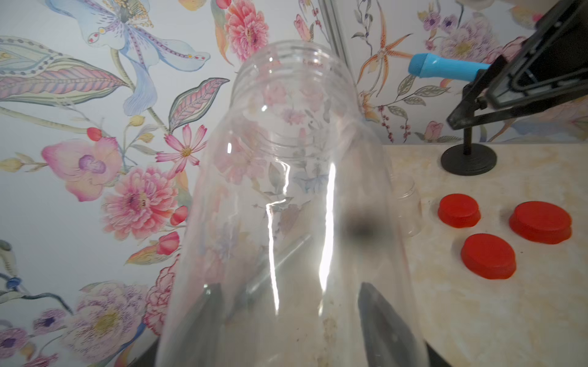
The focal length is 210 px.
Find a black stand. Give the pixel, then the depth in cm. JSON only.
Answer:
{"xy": [468, 158], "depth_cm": 53.1}

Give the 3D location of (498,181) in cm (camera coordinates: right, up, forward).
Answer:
(47.7, -0.6, 47.4)

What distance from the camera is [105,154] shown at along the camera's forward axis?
32.8 centimetres

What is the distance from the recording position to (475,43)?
0.518 meters

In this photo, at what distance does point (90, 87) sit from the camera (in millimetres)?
310

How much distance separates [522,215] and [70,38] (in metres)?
0.785

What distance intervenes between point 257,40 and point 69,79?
0.365 metres

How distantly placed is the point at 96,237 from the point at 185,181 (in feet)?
0.504

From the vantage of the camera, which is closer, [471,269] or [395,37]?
[471,269]

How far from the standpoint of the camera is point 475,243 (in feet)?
1.234

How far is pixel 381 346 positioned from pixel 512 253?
43.2 cm

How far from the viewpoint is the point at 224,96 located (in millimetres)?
457

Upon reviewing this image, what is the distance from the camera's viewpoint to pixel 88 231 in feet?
1.051

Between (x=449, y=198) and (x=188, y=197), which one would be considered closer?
(x=188, y=197)

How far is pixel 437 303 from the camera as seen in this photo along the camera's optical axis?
14.14 inches

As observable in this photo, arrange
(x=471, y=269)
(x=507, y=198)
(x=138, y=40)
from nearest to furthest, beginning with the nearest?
1. (x=138, y=40)
2. (x=471, y=269)
3. (x=507, y=198)

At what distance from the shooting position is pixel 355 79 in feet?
2.463

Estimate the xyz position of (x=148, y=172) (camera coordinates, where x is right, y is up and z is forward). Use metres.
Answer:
(-0.255, 0.011, 0.369)

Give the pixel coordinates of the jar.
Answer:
(287, 191)
